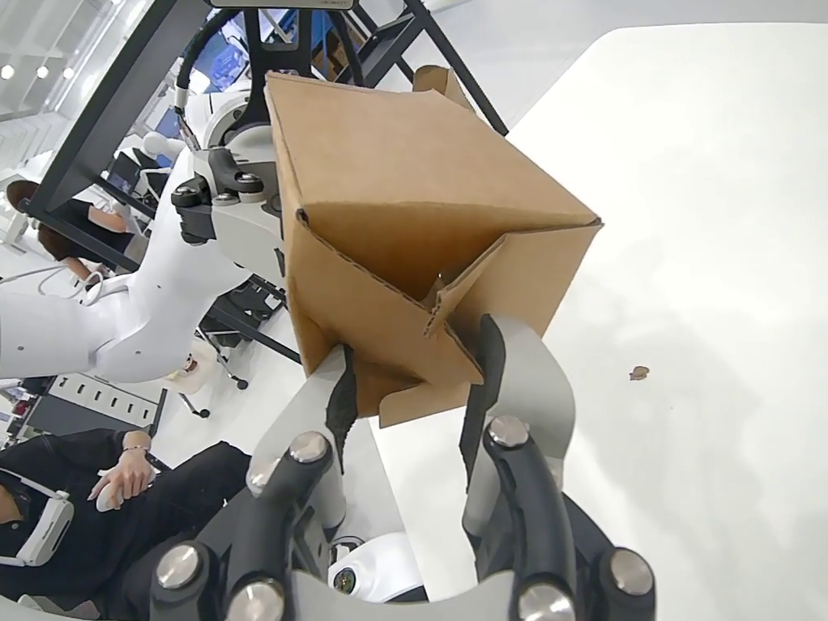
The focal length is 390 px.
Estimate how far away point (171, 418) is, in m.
2.434
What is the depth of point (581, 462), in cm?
28.7
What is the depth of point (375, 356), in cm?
12.5
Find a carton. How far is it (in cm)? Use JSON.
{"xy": [417, 223], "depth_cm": 10.1}
